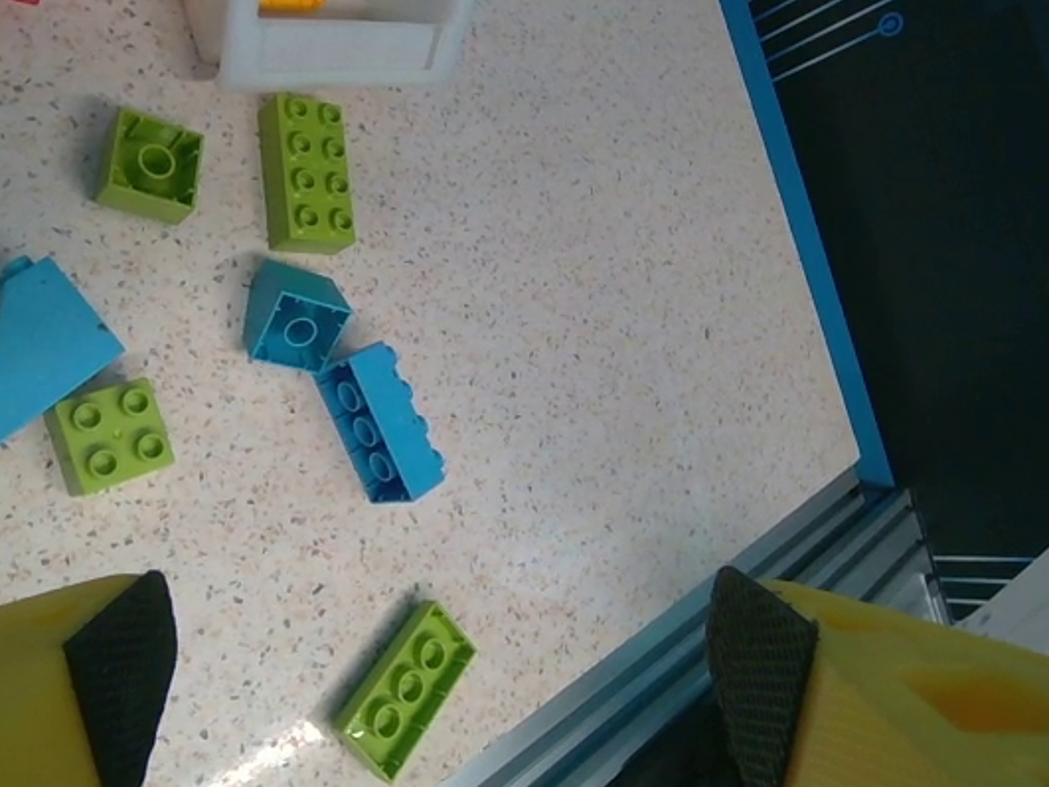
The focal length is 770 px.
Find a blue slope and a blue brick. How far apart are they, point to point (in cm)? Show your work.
Blue slope: at (34, 349), depth ≈ 23.4 cm
Blue brick: at (380, 422), depth ≈ 30.5 cm
Offset in the image plane ≈ 10.6 cm
Depth offset = 30.5 - 23.4 = 7.1 cm
Distance = √(offset in the image plane² + depth offset²) = √(10.6² + 7.1²) = 12.8 cm
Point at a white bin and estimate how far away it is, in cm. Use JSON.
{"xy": [334, 50], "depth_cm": 31.9}
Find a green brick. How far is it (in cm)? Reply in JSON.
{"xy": [405, 691], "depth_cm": 31.4}
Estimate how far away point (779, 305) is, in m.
0.575
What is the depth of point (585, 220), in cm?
45.8
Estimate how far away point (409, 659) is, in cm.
31.7
